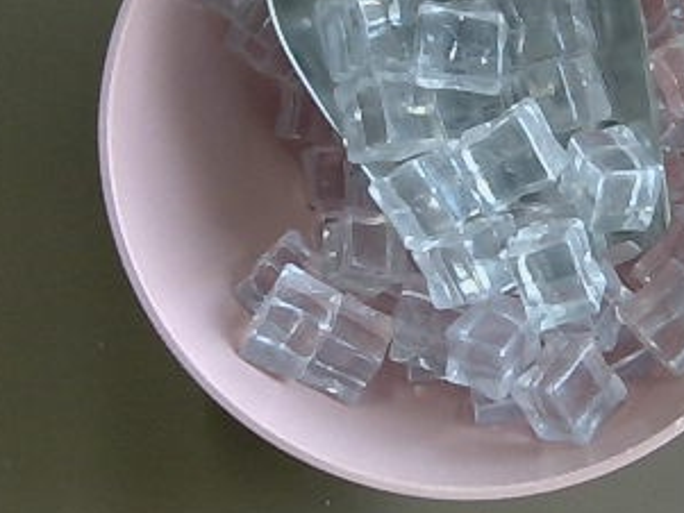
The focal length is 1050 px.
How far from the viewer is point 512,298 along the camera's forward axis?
29.3 centimetres

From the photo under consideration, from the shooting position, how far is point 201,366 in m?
0.29

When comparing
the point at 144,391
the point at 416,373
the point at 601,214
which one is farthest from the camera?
the point at 144,391

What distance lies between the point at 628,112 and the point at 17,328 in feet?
0.78

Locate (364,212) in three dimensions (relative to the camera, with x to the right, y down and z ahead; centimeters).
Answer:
(0.7, -1.4, 32.5)

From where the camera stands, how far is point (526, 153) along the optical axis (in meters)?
0.29

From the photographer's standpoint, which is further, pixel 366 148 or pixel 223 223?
pixel 223 223

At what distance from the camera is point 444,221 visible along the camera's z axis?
0.29m

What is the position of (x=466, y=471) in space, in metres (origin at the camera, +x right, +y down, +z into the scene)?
(0.035, 0.061, 0.296)

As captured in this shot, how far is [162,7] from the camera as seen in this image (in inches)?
11.99

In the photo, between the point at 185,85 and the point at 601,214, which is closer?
the point at 601,214

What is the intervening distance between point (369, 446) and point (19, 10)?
213 mm

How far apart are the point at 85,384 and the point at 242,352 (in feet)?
0.35

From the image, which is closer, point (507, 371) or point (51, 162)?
point (507, 371)

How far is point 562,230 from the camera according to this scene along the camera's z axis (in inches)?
11.21

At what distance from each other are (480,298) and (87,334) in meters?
0.17

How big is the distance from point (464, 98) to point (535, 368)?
80 mm

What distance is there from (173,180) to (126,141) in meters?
0.03

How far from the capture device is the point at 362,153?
0.972 ft

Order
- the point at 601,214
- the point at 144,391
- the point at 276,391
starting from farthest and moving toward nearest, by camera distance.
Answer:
1. the point at 144,391
2. the point at 276,391
3. the point at 601,214

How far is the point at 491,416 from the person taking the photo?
1.060 ft

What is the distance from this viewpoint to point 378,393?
33.0cm

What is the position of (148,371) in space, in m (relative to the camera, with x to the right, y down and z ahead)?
(-0.069, 0.041, 0.395)
